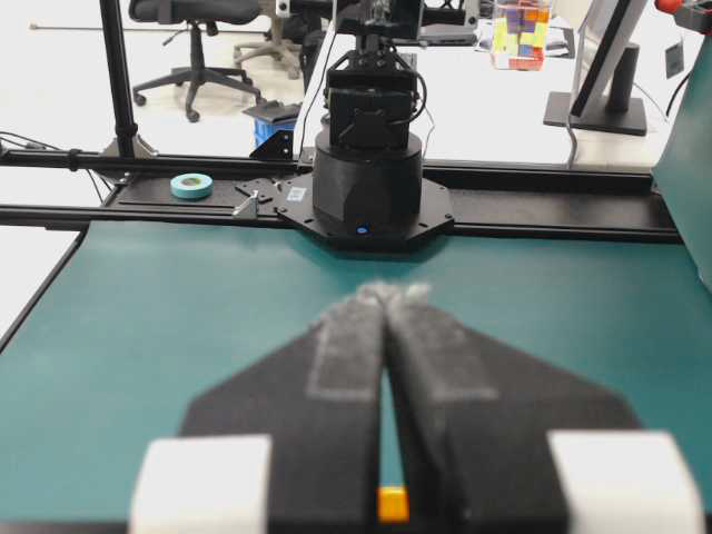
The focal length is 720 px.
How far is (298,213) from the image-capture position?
0.818 meters

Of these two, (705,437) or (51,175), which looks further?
(51,175)

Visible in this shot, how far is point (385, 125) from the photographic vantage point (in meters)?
0.720

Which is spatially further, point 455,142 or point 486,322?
point 455,142

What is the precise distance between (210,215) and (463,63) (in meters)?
0.819

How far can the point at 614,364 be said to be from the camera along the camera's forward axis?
0.630 m

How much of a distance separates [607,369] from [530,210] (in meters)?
0.304

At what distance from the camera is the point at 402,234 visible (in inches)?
30.25

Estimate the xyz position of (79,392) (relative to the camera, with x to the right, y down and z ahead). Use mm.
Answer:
(-214, 91, 568)

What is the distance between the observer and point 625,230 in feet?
2.735

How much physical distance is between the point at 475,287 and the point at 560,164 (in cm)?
37.2

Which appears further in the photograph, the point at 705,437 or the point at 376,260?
the point at 376,260

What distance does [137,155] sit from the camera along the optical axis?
97.8 centimetres

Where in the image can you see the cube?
(392, 504)

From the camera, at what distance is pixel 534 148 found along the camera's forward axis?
107.3 centimetres

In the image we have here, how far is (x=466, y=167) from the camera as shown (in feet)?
3.114

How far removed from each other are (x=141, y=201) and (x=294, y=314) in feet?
0.982

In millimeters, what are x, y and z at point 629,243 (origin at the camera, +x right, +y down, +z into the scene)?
(319, -39, 832)
